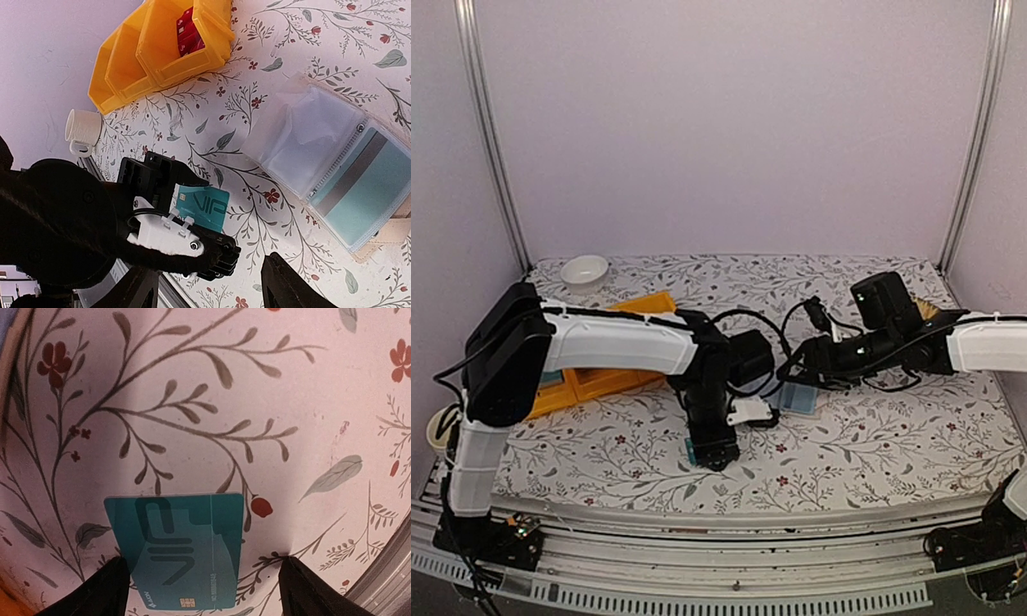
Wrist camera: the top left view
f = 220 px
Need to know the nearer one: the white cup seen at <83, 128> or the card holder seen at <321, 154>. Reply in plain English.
the card holder
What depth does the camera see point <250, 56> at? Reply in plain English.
I'd estimate 25.0 cm.
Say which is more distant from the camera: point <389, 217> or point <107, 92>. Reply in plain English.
It would be point <107, 92>.
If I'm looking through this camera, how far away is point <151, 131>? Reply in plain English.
Looks like 37.1 cm.
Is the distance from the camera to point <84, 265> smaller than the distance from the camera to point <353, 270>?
yep
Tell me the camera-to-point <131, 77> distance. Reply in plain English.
Estimated at 39.9 cm.
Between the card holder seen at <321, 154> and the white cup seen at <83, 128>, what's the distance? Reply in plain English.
My estimate is 54.5 cm.
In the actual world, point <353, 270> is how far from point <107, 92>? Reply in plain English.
Just about 55.5 cm.
